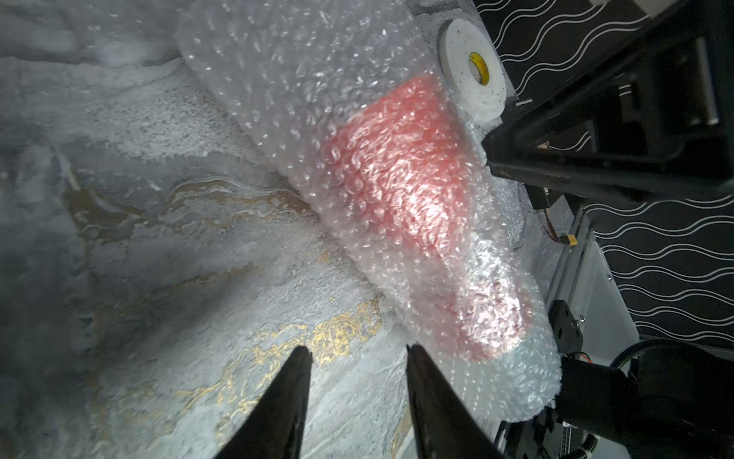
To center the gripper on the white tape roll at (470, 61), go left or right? right
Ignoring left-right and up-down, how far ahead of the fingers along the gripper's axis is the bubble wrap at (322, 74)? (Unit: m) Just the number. 0.073
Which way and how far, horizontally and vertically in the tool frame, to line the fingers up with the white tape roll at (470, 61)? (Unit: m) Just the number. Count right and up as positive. (0.137, 0.110)
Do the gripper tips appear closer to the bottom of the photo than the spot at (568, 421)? no
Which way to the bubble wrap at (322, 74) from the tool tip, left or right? left
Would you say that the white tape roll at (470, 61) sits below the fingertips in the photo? no
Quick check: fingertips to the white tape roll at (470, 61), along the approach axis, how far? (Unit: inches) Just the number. 12.4
